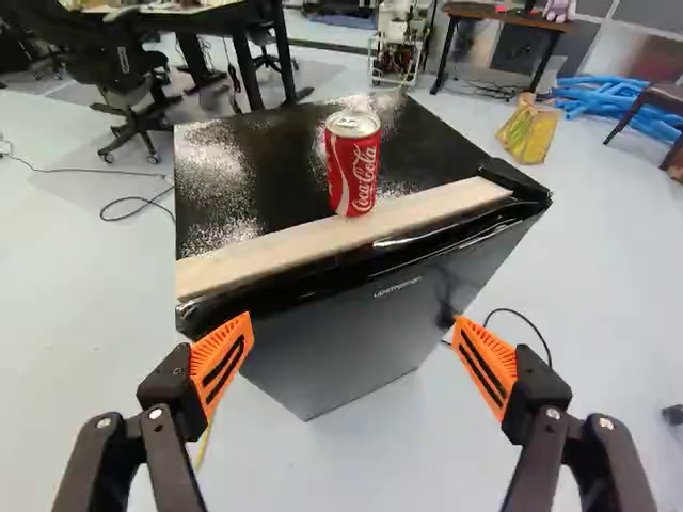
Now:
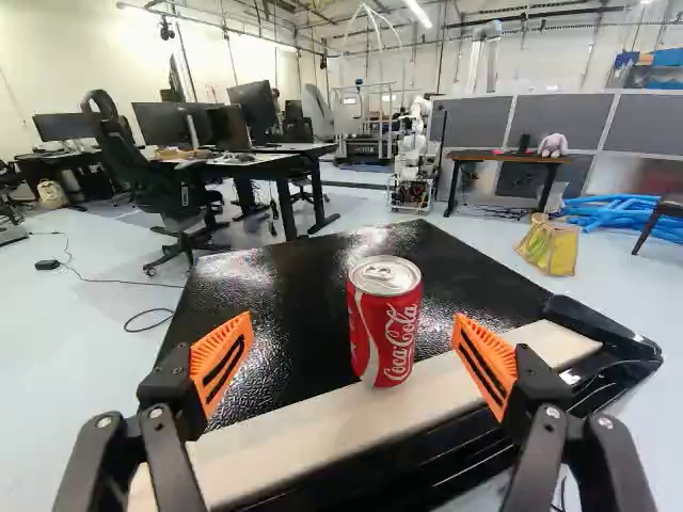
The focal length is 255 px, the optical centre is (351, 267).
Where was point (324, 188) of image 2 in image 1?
[293, 49]
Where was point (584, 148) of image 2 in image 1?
[592, 14]
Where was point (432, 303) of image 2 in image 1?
[395, 165]
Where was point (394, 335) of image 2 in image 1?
[359, 172]
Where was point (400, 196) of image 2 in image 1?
[383, 65]
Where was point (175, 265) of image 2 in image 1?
[132, 149]
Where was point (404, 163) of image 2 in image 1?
[391, 16]
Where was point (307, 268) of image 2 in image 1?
[287, 136]
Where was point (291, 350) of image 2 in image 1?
[283, 199]
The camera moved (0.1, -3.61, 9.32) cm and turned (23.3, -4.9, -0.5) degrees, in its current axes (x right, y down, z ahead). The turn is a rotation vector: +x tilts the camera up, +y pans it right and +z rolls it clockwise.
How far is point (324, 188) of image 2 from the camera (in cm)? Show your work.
Same point in image 1: (293, 49)
Lens distortion: small
Corrected for the turn = (293, 49) rotated by (-23.3, 4.9, 0.5) degrees = (326, 189)
Shift in x = 326 − 324 = 2 px, too small to triangulate
Estimated depth ≈ 427.1 cm
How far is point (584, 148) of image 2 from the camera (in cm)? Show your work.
Same point in image 1: (592, 14)
Lens distortion: too large to triangulate
Estimated depth ≈ 259.3 cm
